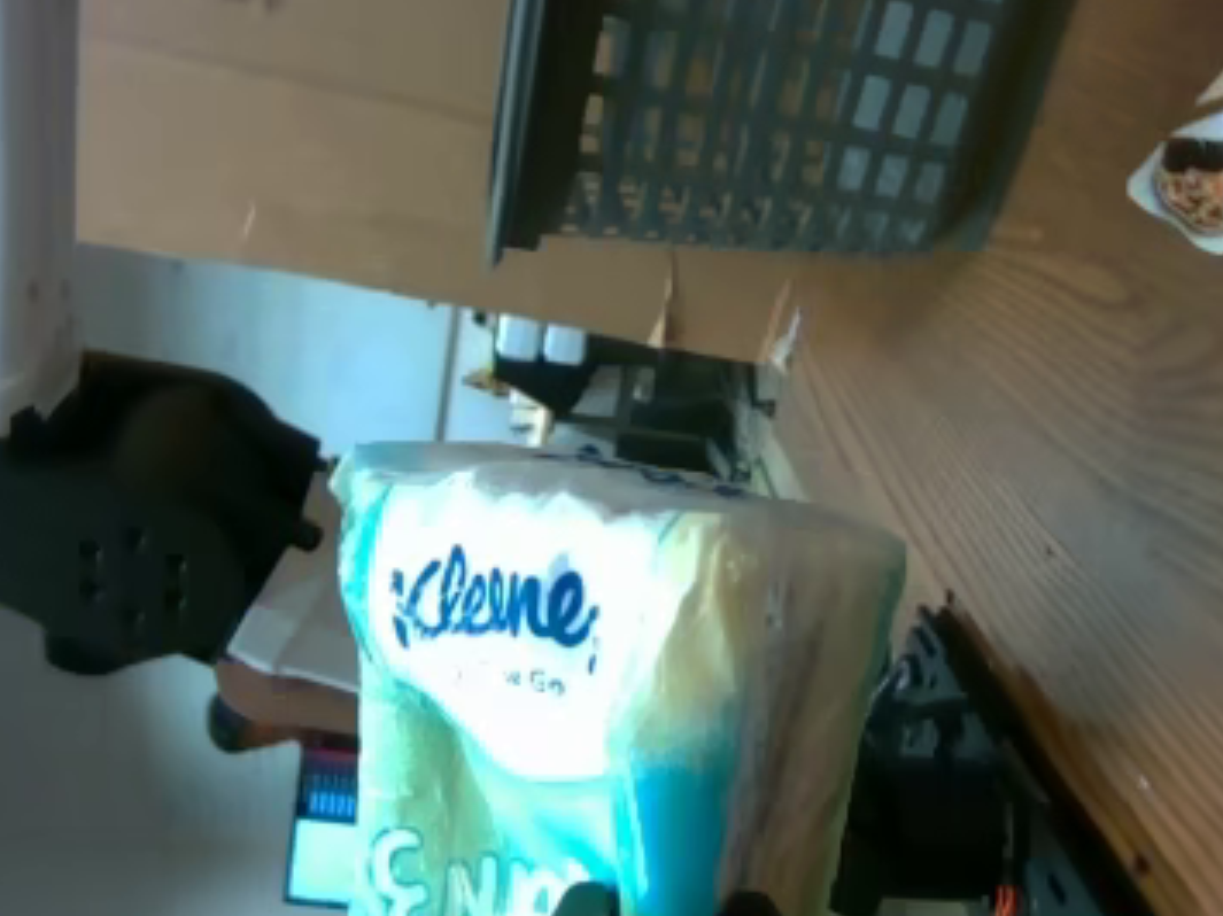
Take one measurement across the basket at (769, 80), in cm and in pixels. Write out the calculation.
True size ≈ 28.5 cm
Opposite edges: (501, 91), (1038, 91)
Size in pixels = 1038 - 501 = 537 px
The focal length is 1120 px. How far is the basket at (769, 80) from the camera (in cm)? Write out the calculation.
Depth = focal length × true size / size in pixels = 1120 × 28.5 / 537 = 59.4 cm
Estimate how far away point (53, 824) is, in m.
4.765
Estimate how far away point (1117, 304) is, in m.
0.508
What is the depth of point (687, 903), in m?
0.084
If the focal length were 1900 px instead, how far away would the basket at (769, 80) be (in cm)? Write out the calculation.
Depth = focal length × true size / size in pixels = 1900 × 28.5 / 537 = 100.8 cm
